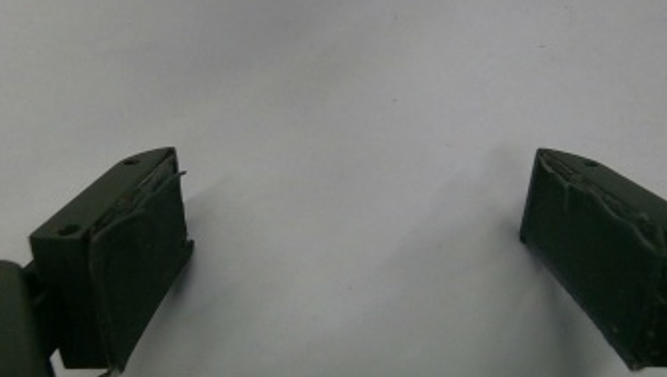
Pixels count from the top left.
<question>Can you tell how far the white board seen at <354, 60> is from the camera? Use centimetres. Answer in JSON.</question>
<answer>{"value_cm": 12.5}</answer>
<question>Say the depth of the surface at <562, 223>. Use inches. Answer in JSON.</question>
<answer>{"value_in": 3.2}</answer>
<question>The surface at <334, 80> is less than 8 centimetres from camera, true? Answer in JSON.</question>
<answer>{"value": false}</answer>
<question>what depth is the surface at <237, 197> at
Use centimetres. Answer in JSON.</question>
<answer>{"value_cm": 10.6}</answer>
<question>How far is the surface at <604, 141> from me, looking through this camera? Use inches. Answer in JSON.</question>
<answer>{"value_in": 4.5}</answer>
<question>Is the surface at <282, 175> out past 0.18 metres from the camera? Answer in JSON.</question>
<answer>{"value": false}</answer>
